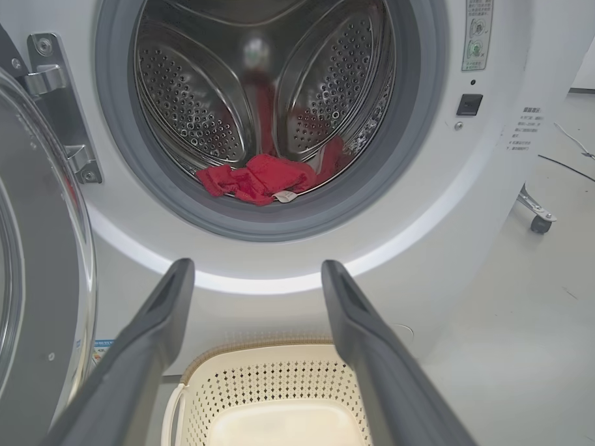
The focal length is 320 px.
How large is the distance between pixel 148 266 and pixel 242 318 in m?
0.14

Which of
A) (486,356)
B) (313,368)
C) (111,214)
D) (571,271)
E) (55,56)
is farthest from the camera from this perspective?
(571,271)

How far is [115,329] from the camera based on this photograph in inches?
16.26

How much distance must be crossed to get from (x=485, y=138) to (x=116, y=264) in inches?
16.36

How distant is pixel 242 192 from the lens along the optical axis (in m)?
0.40

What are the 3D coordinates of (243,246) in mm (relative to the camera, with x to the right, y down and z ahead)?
(-64, 28, 374)

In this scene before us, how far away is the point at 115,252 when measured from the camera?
0.34m

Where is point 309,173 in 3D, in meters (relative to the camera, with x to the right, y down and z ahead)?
(0.015, -0.063, 0.416)

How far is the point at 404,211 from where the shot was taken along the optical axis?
380 mm

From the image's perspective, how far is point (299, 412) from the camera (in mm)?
467

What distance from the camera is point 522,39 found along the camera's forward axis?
0.28 m

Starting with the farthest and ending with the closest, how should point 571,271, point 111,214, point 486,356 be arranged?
point 571,271 → point 486,356 → point 111,214

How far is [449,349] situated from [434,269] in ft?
1.07

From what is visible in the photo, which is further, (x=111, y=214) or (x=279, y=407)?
(x=279, y=407)

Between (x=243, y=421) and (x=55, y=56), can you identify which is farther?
(x=243, y=421)

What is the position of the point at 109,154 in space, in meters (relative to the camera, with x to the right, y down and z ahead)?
(-0.183, -0.067, 0.295)

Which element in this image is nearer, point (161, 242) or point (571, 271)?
point (161, 242)

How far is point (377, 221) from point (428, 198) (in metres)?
0.06

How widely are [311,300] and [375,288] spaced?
0.09 meters

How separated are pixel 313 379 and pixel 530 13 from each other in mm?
475

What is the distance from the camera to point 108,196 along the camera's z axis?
12.41 inches

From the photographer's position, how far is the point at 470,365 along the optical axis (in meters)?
0.64

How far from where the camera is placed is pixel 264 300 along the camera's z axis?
0.41 meters
